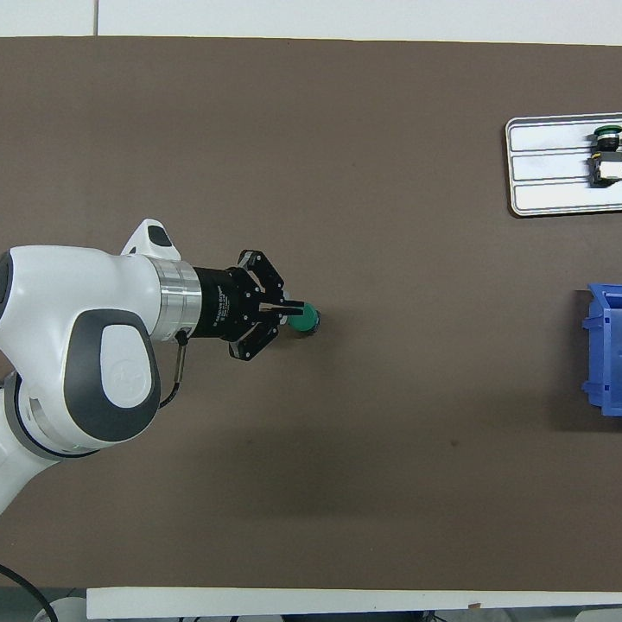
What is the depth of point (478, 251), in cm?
85.7
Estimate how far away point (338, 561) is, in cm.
81.7
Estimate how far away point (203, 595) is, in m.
0.82
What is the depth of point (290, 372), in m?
0.84
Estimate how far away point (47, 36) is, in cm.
88.5
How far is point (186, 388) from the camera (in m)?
0.84
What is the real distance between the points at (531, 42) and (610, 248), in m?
0.33
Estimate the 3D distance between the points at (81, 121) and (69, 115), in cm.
2.1
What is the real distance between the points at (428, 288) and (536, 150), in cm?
26.2
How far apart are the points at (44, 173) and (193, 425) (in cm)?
43.1
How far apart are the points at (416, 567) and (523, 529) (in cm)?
15.8
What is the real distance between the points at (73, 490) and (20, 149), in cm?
50.0
